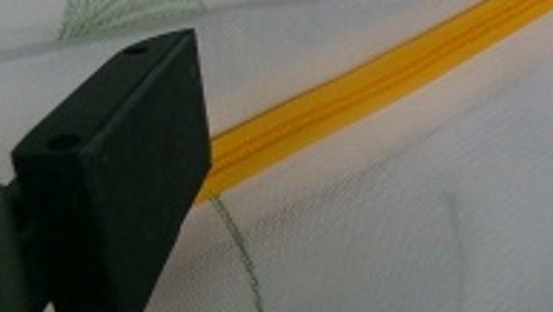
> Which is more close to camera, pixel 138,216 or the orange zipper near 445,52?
pixel 138,216
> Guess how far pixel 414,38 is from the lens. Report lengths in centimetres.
14.4
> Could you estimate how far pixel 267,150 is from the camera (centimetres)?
13.4
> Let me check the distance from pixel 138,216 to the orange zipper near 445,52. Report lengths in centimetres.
8.7
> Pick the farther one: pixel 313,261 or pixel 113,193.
pixel 313,261
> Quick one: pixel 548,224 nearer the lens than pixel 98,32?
Yes
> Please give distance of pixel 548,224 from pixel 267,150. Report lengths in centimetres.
6.0
